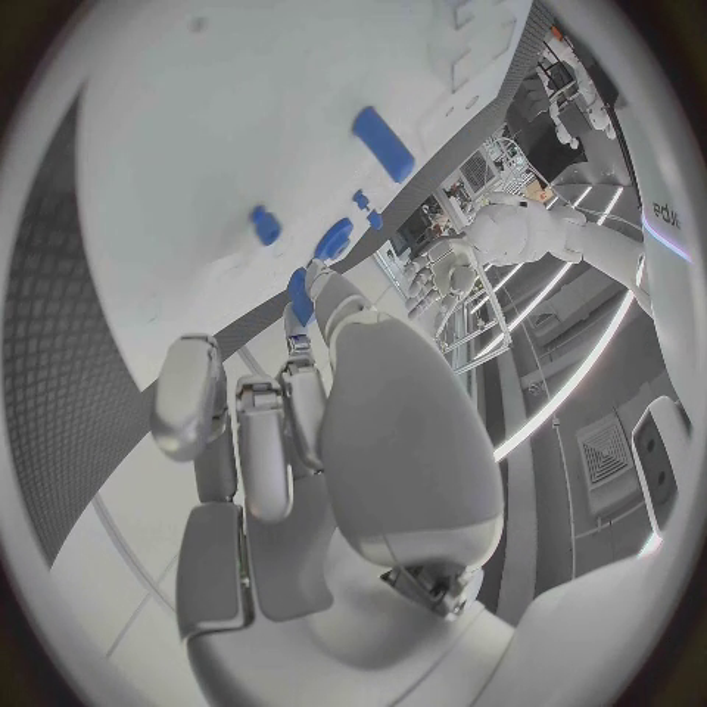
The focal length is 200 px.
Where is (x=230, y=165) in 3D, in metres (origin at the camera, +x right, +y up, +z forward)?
(-0.049, 0.063, 0.061)

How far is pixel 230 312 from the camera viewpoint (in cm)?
19.0

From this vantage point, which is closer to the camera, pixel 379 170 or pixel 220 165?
pixel 220 165

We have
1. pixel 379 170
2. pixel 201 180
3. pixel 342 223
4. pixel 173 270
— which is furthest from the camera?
pixel 342 223

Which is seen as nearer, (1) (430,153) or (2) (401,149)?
(2) (401,149)

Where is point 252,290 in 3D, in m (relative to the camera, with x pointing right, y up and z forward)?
(-0.102, 0.055, 0.198)

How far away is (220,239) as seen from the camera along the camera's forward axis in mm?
96

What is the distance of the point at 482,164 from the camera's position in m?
1.987

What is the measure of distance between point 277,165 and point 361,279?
1429mm

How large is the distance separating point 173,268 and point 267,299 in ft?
0.594

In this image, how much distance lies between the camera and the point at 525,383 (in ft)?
7.802

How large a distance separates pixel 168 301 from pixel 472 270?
1.236 ft

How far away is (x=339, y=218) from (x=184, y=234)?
0.195m

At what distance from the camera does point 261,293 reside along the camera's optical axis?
22.6 cm

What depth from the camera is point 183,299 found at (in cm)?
10.7

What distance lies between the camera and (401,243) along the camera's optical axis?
6.465ft

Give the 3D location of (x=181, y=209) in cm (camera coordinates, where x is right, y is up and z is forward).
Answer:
(-6.9, 4.8, 5.8)

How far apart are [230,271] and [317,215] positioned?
96mm

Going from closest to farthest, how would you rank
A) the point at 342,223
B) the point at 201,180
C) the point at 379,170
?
the point at 201,180, the point at 379,170, the point at 342,223

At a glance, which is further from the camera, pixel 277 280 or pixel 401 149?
pixel 277 280

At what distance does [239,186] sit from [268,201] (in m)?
0.029

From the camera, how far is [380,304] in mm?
1490

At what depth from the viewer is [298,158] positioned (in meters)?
0.087
